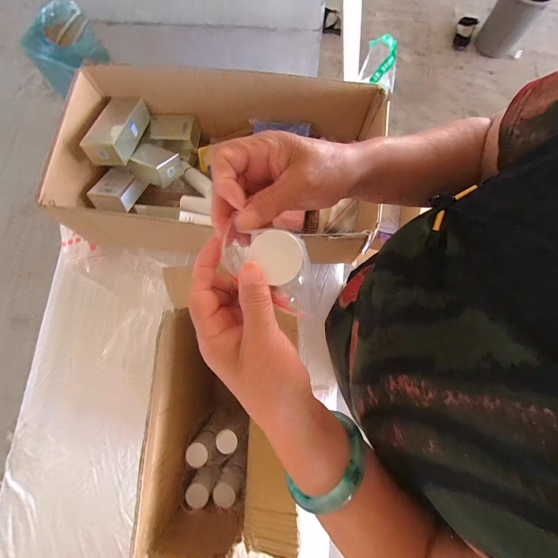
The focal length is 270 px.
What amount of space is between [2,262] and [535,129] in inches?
83.51

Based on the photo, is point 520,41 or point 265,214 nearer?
point 265,214

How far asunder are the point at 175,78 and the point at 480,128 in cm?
64.3

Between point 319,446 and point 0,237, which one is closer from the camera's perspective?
point 319,446

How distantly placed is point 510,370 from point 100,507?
0.884 metres

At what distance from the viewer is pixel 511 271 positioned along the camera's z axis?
16.9 centimetres

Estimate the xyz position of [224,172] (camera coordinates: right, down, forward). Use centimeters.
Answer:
(-3.8, -7.4, 18.5)

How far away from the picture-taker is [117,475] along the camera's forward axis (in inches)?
25.13

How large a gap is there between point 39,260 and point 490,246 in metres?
2.022

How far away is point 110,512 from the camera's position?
62.9 centimetres

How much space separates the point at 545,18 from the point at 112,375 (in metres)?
3.038

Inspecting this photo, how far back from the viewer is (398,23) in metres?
1.722

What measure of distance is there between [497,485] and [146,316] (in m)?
0.693

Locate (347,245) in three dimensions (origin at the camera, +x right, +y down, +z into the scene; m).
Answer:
(0.135, -0.066, 0.522)

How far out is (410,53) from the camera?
160.6cm

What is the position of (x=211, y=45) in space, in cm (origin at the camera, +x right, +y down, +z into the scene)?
(-18.5, -63.7, 72.5)

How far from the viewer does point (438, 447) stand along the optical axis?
6.82 inches

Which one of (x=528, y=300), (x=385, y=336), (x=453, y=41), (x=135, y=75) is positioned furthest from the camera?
(x=453, y=41)

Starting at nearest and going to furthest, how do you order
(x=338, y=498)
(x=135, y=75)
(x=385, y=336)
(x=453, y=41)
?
(x=338, y=498)
(x=385, y=336)
(x=135, y=75)
(x=453, y=41)

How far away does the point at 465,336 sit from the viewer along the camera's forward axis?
0.180 metres

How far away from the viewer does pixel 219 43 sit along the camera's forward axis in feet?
2.354

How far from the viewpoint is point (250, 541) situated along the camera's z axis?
361mm

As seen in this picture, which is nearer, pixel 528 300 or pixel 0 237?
pixel 528 300
